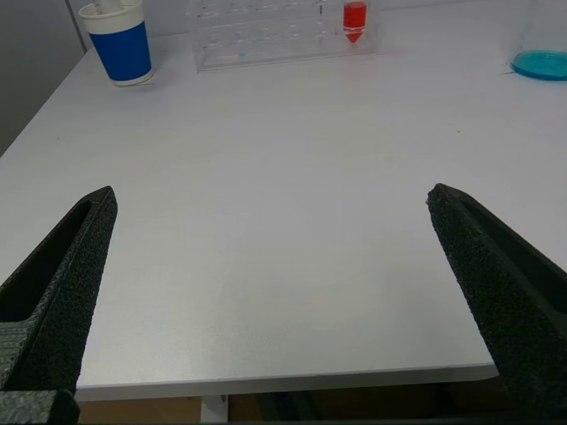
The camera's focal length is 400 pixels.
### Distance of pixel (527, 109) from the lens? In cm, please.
Approximately 38.6 centimeters

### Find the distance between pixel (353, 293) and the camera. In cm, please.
Approximately 25.0 centimeters

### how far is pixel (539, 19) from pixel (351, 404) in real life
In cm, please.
Approximately 40.6 centimeters

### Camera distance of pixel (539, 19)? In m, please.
Approximately 0.407 meters

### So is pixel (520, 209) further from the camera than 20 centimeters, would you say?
Yep

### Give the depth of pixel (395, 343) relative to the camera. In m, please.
Approximately 0.225 meters

